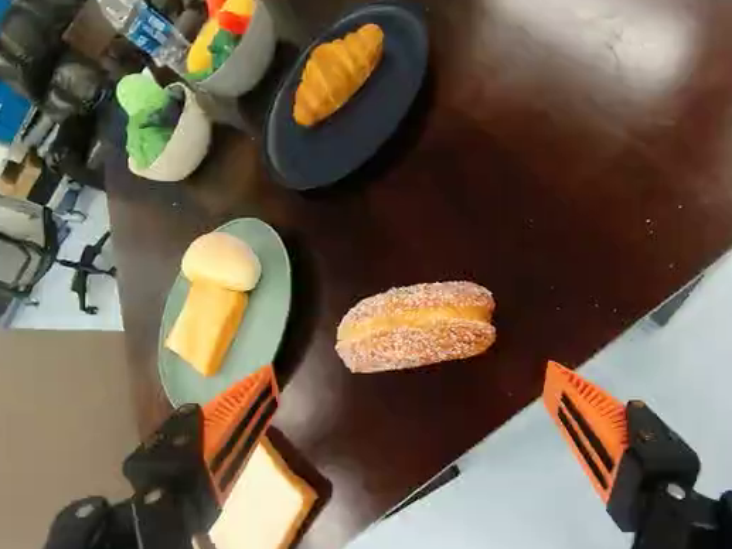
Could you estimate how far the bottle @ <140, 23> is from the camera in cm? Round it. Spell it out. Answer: Sixty centimetres
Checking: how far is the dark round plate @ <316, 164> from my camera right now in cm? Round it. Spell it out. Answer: Forty-three centimetres
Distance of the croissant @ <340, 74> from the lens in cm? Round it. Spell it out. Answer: Forty-one centimetres
